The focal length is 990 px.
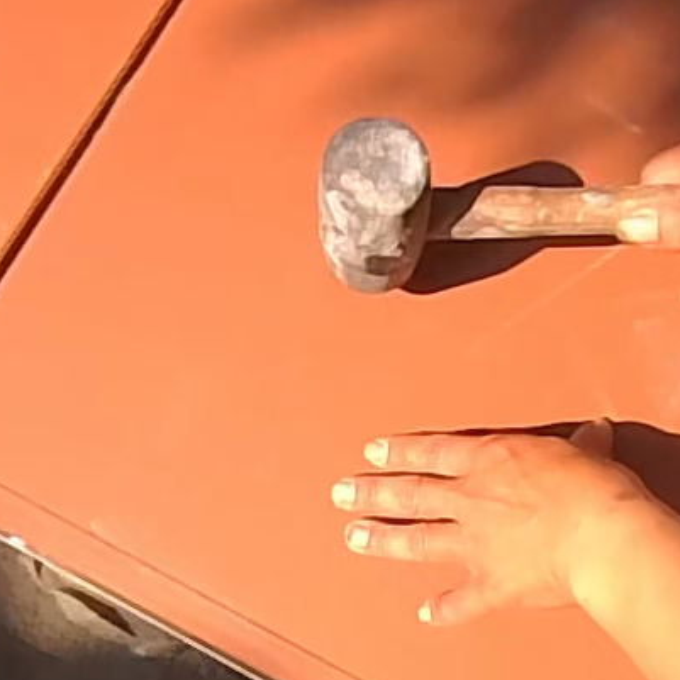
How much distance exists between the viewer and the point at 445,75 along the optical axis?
2.111ft

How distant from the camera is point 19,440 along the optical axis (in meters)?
0.57

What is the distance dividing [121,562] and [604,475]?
0.883 feet

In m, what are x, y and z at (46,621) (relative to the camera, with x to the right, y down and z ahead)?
(-0.166, 0.161, 0.552)

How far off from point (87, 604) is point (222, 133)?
291 mm

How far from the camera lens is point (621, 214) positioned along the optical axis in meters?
0.51

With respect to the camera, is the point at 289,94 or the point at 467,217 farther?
the point at 289,94

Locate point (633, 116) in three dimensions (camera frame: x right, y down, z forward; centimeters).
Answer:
(18.5, -13.8, 63.1)

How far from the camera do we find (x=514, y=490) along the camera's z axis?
1.531 feet

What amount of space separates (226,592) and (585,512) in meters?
0.21

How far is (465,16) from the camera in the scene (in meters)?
0.66

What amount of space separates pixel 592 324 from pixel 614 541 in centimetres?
19.6

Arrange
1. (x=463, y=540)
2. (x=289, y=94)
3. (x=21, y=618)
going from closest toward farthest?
(x=463, y=540), (x=21, y=618), (x=289, y=94)

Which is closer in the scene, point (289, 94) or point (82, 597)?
point (82, 597)

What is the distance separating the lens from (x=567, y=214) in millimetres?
510

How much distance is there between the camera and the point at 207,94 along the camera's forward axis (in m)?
0.63

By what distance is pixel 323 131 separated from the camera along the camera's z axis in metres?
0.63

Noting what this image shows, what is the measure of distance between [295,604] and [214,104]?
1.003ft

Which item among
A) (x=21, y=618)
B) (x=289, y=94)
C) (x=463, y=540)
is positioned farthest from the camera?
(x=289, y=94)

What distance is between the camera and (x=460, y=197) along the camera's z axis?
0.61m

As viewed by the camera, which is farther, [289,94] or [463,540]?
[289,94]

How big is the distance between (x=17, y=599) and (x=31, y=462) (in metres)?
0.08

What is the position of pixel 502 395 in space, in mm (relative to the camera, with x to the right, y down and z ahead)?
(94, 33, 566)
